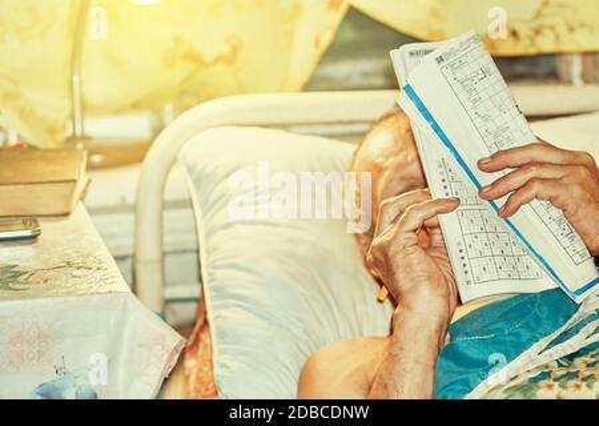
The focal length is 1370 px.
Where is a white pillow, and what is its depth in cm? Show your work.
Position in the image: (273, 264)
Edges: (249, 128), (294, 397)
Span in the image = sqrt((294 - 249)^2 + (397 - 128)^2) = 273 px
True span: about 46.0 cm
Depth = focal length * true span / span in the image = 1370 * 46.0 / 273 = 230.8 cm
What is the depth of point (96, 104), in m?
2.58
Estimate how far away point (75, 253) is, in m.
2.04
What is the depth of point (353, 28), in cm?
270.2
